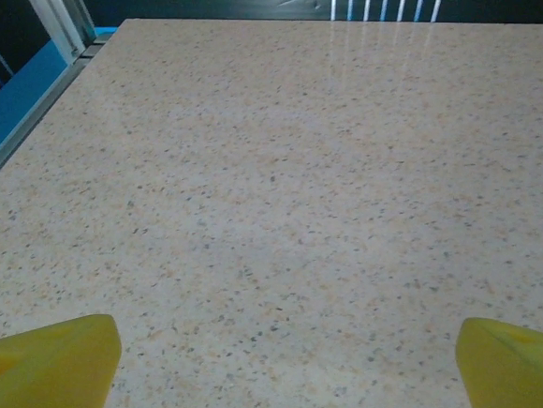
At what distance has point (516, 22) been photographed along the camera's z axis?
38.8cm

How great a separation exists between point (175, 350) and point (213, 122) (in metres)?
0.19

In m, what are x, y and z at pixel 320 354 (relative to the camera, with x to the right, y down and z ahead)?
(0.026, 0.079, 0.192)

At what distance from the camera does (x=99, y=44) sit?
18.21 inches

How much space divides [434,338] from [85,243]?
0.736 ft

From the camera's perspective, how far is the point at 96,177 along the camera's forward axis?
28.6 cm

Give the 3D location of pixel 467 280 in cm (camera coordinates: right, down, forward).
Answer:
(11.5, 4.5, 20.9)

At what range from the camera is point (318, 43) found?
15.15 inches

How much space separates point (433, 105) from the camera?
30.9 cm

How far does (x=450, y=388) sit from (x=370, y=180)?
5.47 inches

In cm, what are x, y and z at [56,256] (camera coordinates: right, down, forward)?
(-14.2, 3.5, 24.3)

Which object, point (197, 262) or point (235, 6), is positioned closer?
point (197, 262)

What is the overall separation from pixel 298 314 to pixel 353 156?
0.433 feet

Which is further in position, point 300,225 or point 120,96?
point 120,96

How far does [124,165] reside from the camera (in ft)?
0.96

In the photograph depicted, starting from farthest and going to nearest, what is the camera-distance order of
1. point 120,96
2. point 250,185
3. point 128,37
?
1. point 128,37
2. point 120,96
3. point 250,185

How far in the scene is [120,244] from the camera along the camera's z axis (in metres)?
0.24

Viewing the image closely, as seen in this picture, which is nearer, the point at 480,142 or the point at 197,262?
the point at 197,262

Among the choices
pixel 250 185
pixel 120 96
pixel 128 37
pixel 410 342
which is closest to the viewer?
pixel 410 342

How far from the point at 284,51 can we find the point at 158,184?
204mm

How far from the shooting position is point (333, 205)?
251 millimetres

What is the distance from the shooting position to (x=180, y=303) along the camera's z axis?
0.709 ft

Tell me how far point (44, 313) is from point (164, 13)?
37.6 cm
